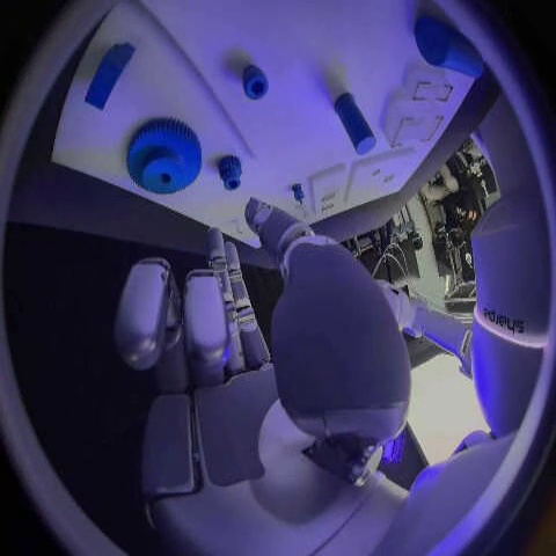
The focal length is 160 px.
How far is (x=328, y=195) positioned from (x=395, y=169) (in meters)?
0.13

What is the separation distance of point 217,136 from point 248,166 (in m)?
0.05

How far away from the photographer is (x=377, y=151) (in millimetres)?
156

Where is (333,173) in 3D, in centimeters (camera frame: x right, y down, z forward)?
(7.9, -11.2, 18.2)

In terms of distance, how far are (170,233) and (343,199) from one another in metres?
0.31

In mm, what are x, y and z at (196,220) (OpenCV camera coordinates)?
(-115, -68, 209)

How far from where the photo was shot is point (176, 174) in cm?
9.6

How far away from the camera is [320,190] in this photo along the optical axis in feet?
0.70

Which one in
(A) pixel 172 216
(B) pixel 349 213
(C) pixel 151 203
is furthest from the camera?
(B) pixel 349 213

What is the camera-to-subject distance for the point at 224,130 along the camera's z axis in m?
0.10

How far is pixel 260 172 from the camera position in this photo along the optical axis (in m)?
0.16

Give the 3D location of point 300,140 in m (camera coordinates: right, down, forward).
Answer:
(0.026, -0.108, 0.130)

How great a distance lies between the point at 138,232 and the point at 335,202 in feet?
1.08

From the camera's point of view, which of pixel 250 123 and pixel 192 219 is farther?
pixel 192 219

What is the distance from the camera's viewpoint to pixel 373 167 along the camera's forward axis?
178mm

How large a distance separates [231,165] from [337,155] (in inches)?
5.01

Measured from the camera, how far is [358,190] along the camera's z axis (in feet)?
0.78

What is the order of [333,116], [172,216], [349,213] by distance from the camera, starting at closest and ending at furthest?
[333,116] → [172,216] → [349,213]

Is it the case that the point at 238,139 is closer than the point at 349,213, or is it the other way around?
the point at 238,139

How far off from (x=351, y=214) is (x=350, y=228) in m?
0.13

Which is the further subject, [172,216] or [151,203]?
[172,216]

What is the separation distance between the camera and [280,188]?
200 mm

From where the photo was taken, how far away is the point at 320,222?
0.37 meters
